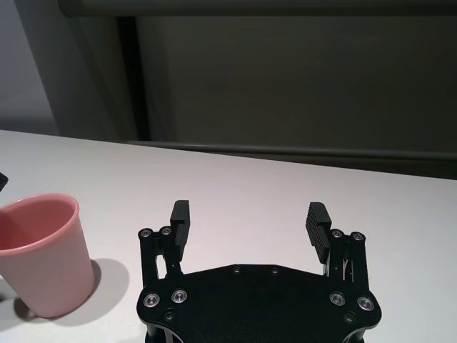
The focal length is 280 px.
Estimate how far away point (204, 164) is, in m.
0.450
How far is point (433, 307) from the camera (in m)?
0.233
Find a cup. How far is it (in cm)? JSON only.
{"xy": [43, 258], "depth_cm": 19.3}
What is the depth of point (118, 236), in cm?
30.9
